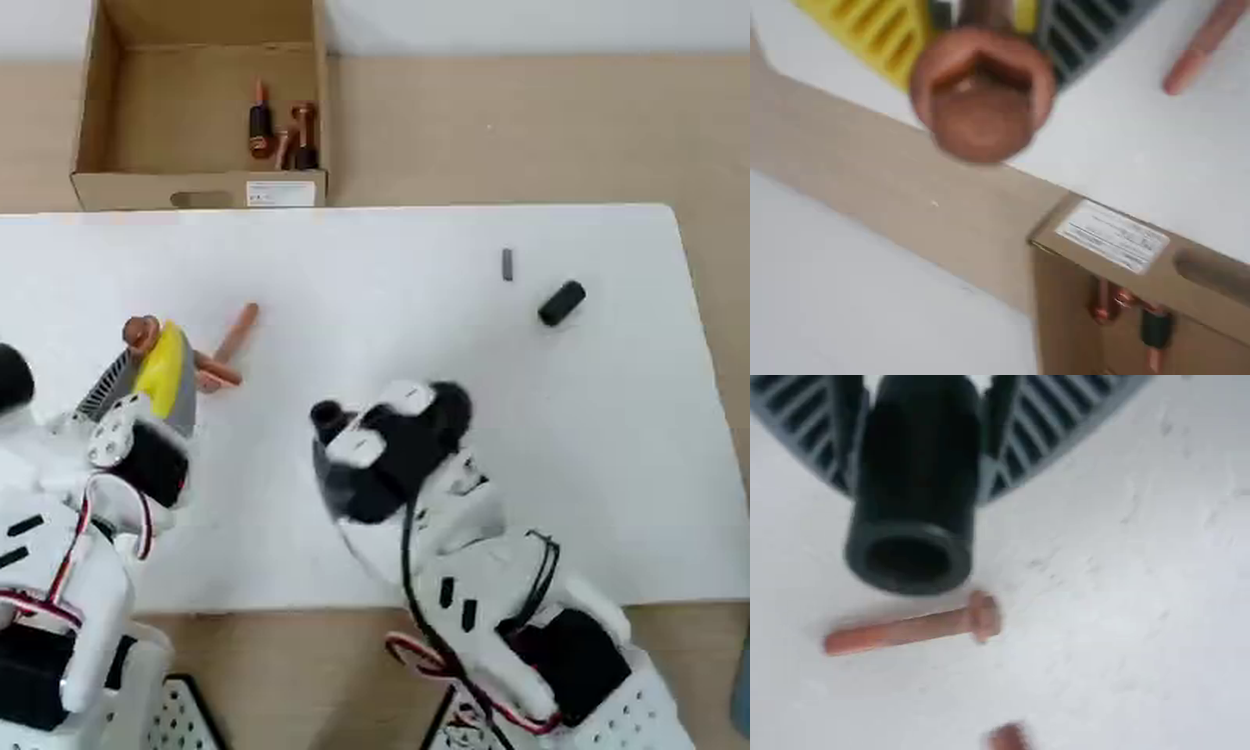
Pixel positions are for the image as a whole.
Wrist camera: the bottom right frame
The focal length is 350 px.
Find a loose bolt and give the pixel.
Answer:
[913,626]

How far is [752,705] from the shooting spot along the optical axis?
9.67 inches

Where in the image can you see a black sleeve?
[917, 493]
